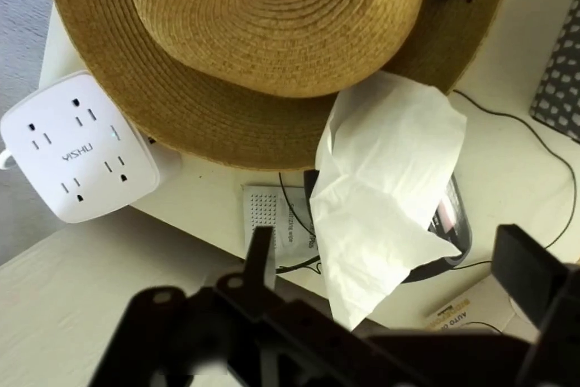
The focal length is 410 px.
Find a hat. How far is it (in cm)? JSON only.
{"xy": [279, 57], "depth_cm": 20.3}
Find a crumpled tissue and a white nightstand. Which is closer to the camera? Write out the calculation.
Crumpled tissue: pixel (386, 180), depth ≈ 23.0 cm
White nightstand: pixel (503, 177), depth ≈ 30.9 cm
Compare the depths: 23.0 < 30.9
Answer: crumpled tissue
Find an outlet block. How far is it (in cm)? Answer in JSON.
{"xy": [80, 147], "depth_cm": 30.6}
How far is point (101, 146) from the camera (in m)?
0.30
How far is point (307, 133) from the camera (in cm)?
26.4
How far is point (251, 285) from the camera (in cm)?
11.5
